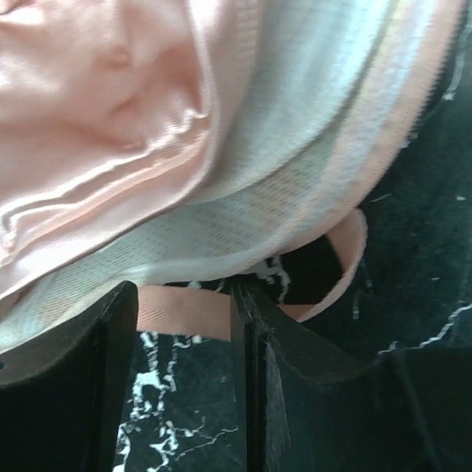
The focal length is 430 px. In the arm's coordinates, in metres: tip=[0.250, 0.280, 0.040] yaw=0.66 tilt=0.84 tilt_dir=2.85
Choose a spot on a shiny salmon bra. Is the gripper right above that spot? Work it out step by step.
Shiny salmon bra: pixel (76, 145)
Spot straight below the gripper: (194, 283)
Gap right in the picture ≈ -0.038 m
Gap up in the picture ≈ 0.050 m
Picture right, in the arm's axes = (cos(yaw), sin(yaw)) = (cos(0.66), sin(0.66)) = (0.790, 0.613)
Picture up, in the arm's axes = (-sin(yaw), cos(yaw)) = (-0.613, 0.790)
Move = gap right × picture right + gap up × picture up = -0.038 × (0.790, 0.613) + 0.050 × (-0.613, 0.790) = (-0.061, 0.016) m
Goal = tip + move = (0.250, 0.280) + (-0.061, 0.016) = (0.189, 0.296) m
Length of the move = √((-0.061)² + 0.016²) = 0.063 m
Lined up (within 0.02 m)? 0.063 ≥ 0.02, so no
